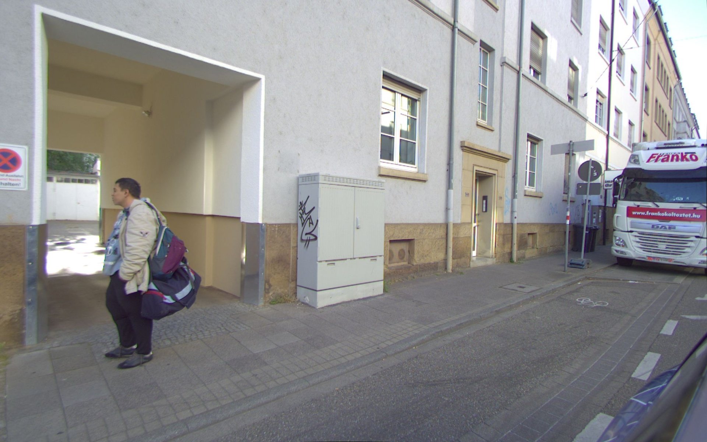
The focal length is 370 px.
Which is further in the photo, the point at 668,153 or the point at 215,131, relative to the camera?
the point at 668,153

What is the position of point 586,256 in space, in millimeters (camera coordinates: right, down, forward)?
(8088, 1292, 12437)

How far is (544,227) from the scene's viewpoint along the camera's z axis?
40.7ft

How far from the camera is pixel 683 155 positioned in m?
9.98

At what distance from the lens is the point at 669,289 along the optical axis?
7631mm

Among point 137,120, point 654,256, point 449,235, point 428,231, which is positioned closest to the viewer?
point 428,231

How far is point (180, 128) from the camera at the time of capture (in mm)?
7041

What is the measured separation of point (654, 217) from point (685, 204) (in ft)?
2.39

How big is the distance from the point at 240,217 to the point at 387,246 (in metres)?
2.81

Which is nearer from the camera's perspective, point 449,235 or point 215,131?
point 215,131

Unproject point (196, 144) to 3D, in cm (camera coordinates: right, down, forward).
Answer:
(-268, -122, 644)

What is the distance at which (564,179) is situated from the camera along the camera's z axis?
45.2 ft

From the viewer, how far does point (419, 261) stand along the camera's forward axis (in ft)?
25.0

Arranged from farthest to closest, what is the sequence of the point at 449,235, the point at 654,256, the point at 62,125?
the point at 62,125 > the point at 654,256 > the point at 449,235

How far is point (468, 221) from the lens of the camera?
351 inches

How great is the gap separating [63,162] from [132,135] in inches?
1137

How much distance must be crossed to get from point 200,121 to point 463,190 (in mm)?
5977

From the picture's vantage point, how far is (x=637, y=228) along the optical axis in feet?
34.3

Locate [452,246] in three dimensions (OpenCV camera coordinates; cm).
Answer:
(234, 66, 827)

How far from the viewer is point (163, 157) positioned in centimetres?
781

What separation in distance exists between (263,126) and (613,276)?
8865 millimetres

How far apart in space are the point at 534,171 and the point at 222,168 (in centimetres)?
1084

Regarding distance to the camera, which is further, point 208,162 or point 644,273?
point 644,273
